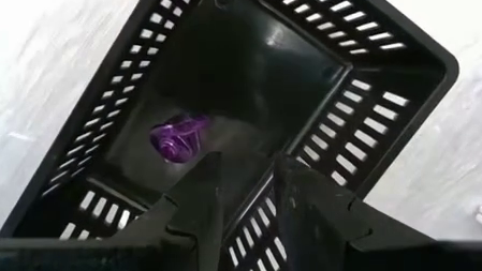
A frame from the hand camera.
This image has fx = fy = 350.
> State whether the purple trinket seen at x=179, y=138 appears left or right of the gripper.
left
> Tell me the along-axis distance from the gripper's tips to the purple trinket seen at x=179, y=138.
0.064 metres
